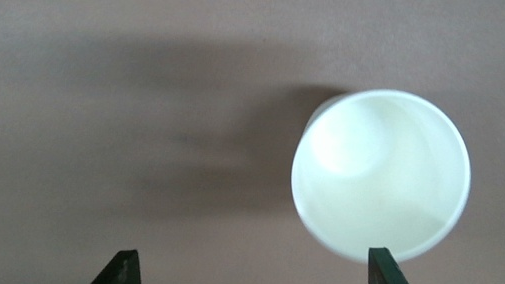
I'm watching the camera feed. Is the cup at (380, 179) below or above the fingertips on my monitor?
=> Above
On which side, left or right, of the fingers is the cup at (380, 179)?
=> Right
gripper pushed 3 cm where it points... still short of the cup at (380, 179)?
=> Yes
